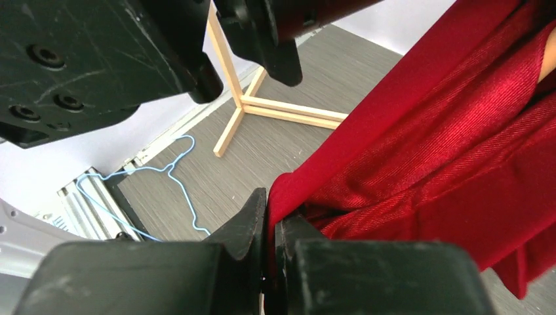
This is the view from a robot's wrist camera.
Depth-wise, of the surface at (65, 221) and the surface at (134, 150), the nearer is the surface at (65, 221).
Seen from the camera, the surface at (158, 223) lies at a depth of 56.5 cm.
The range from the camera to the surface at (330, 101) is 65.8 cm.
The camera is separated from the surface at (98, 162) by 67.5 cm.
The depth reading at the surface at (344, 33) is 77.7 cm.
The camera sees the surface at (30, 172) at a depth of 57.6 cm.
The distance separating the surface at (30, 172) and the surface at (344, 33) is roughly 81.4 cm.
